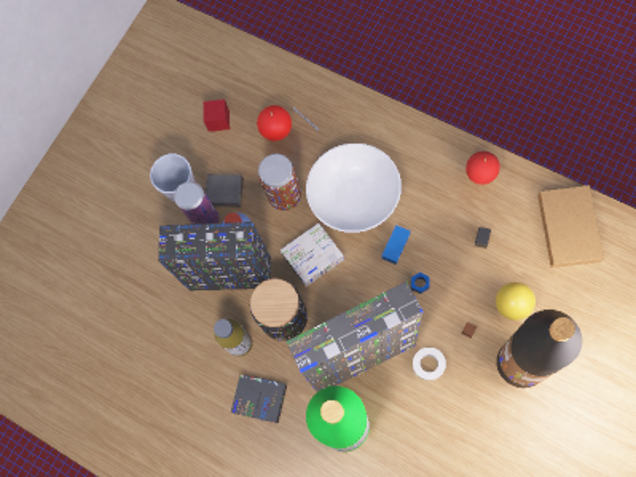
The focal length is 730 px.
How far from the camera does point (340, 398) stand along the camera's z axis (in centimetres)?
102.4

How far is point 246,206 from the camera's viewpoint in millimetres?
1420

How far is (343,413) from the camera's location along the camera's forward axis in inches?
39.06

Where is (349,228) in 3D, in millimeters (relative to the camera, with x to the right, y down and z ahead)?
(58, -17, 1355)

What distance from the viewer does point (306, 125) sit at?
1.462 metres

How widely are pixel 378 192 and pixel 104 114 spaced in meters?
0.587

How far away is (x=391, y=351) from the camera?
1.235 metres

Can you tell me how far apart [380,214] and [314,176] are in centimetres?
14.2

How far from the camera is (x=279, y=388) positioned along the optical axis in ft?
4.184

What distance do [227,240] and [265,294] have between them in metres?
0.117

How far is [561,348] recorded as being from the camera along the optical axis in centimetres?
101.4

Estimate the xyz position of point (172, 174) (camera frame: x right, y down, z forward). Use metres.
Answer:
(-0.280, -0.122, 1.418)

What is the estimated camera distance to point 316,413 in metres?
1.021

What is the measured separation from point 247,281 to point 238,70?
46.2 centimetres

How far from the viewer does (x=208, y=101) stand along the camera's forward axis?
4.754ft

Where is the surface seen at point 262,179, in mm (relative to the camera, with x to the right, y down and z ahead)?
(-98, -103, 1296)

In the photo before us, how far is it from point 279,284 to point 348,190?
271 mm
